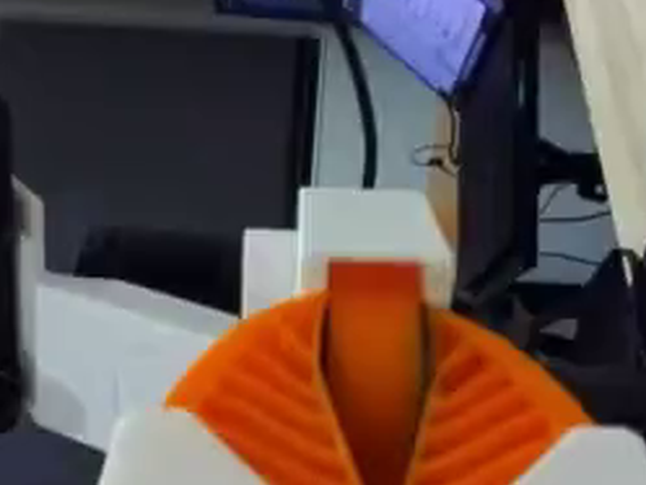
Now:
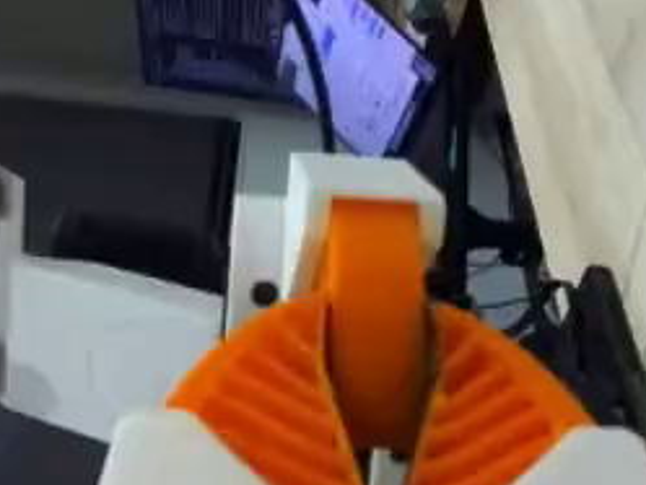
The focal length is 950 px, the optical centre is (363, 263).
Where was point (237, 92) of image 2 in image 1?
[309, 17]
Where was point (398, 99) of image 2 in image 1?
[465, 30]
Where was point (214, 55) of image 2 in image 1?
out of view
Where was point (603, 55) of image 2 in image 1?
out of view
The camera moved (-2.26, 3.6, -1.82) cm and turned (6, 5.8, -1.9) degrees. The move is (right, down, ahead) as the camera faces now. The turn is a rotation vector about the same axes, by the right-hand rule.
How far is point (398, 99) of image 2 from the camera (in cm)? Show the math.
Same point in image 1: (465, 30)
Lens distortion: small
With the camera's turn undone = (465, 30) rotated by (-6, -5.8, 1.9) degrees = (373, 136)
Parallax in y = 136 − 99 = 37 px
Pixels from centre = 136 − 263 = -127 px
Depth = (focal length × move down − pixels from centre × move ahead) / parallax = (950 × 3.6 − (-127) × (-1.82)) / 37 = (3420 − 231.14) / 37 = 3188.86 / 37 = 86.2 cm
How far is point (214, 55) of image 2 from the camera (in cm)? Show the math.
Same point in image 1: out of view, so can't triangulate
Depth ≈ 130.3 cm
